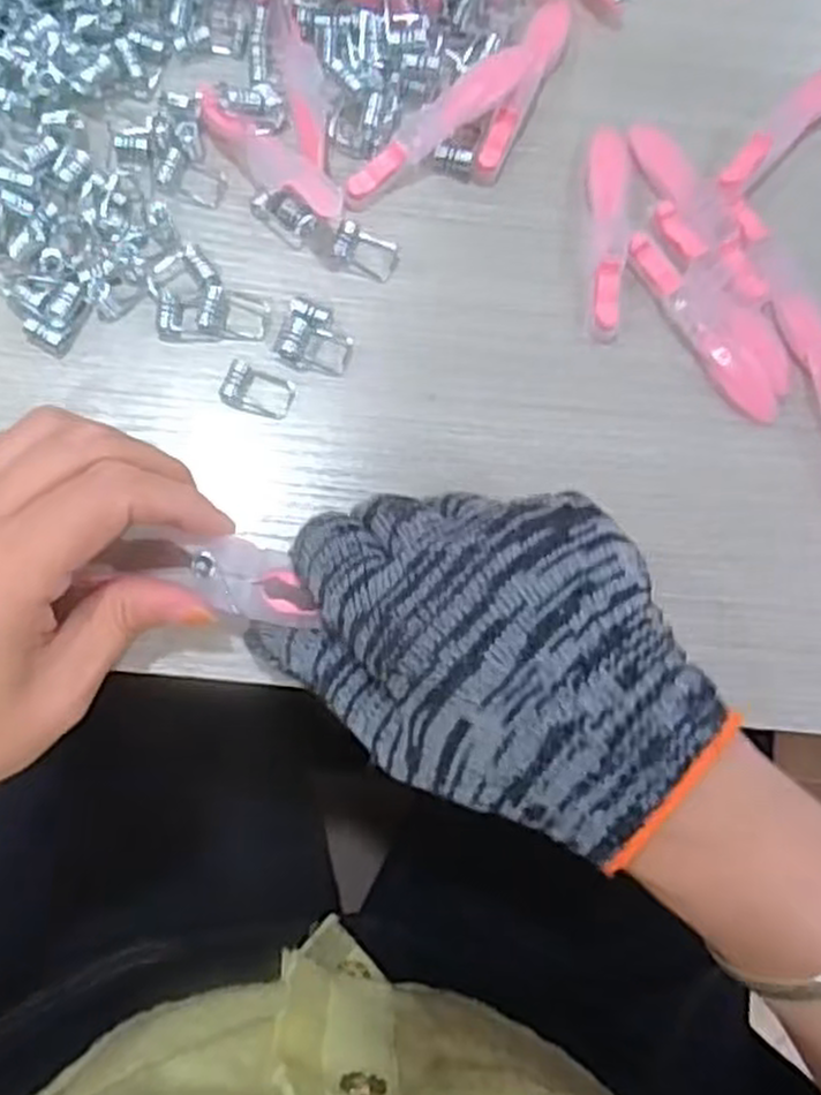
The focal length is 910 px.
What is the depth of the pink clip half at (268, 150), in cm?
31.2
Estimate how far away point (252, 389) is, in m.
0.305
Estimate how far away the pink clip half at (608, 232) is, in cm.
32.0
